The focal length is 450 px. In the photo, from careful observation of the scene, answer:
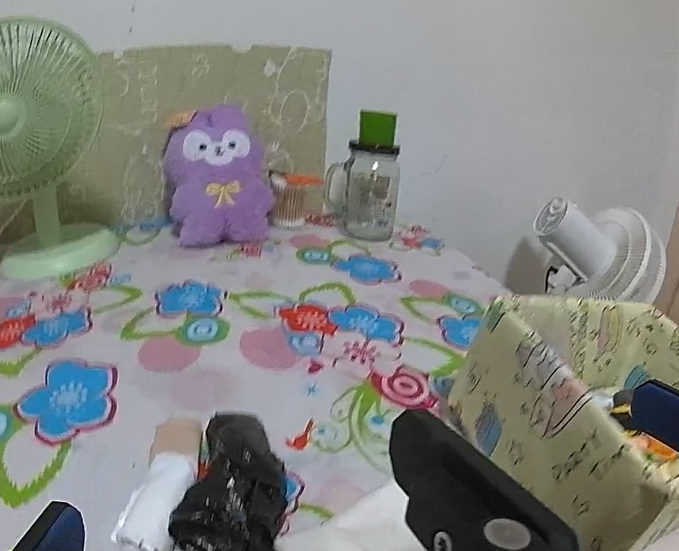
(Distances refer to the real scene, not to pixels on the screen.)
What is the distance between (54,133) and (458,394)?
458 millimetres

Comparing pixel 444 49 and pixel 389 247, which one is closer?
pixel 389 247

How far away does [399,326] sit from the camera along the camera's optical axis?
0.43 metres

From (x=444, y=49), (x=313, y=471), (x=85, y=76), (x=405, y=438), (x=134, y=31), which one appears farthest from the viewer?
(x=444, y=49)

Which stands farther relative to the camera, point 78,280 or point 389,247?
point 389,247

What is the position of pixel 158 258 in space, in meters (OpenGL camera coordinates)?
(-0.225, 0.028, -0.536)

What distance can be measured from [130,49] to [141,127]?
12.8 cm

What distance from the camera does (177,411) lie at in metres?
0.29

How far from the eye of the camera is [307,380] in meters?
0.34

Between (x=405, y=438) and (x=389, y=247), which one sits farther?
(x=389, y=247)

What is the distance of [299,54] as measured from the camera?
65.4 cm

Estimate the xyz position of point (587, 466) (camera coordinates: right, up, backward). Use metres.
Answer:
(0.123, -0.081, -0.177)

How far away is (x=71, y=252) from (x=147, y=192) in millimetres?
192

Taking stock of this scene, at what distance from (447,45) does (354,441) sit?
71.4 centimetres

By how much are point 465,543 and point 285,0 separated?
2.412 feet

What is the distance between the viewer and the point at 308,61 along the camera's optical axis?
66.3 centimetres

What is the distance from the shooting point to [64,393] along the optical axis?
0.28 metres

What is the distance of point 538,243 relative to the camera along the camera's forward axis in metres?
0.96

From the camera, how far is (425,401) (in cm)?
32.7

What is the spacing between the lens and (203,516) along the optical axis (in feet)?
0.59

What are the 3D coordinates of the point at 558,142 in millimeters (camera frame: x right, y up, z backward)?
(479, 310, -872)

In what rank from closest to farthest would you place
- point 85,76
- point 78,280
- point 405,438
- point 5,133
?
1. point 405,438
2. point 5,133
3. point 85,76
4. point 78,280

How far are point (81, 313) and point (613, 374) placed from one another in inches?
19.89
